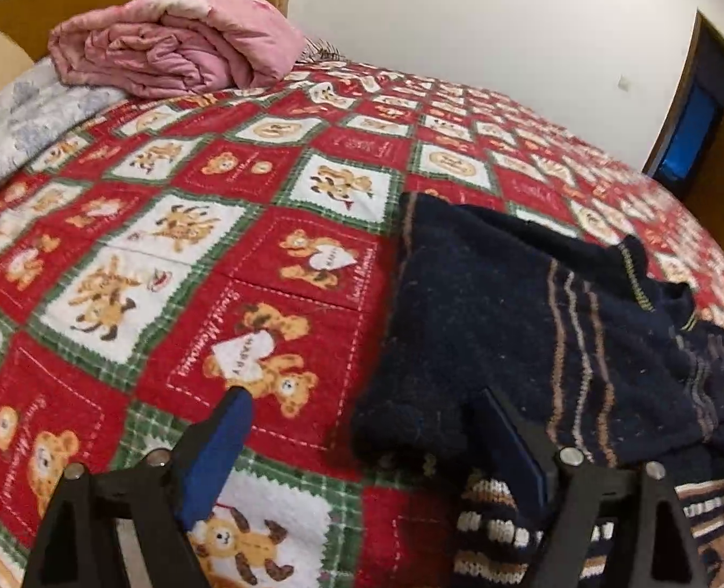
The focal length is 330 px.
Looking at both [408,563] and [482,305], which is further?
[482,305]

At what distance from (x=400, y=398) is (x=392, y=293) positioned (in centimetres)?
8.0

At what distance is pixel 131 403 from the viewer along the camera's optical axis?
10.3 cm

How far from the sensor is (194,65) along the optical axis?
0.390 m

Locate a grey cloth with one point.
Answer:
(13,139)

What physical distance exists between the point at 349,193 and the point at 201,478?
0.729ft

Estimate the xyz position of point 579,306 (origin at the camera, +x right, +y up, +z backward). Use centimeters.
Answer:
(14.4, -0.8, -18.3)

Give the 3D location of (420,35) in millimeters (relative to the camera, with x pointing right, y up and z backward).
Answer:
(300, 1329, -1284)

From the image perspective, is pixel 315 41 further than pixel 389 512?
Yes

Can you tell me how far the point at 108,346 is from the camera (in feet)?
0.382

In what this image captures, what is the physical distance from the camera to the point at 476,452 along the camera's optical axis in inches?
4.00

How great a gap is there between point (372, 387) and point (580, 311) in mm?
154

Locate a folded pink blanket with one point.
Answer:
(174, 42)

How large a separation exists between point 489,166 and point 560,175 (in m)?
0.206

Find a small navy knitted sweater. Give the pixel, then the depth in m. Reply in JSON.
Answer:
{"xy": [544, 321], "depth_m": 0.165}

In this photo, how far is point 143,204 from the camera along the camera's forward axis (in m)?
0.203

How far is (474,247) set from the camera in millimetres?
195

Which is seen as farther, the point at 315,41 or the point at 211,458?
the point at 315,41

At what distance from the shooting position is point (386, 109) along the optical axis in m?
0.463

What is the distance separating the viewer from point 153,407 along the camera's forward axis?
4.13 inches
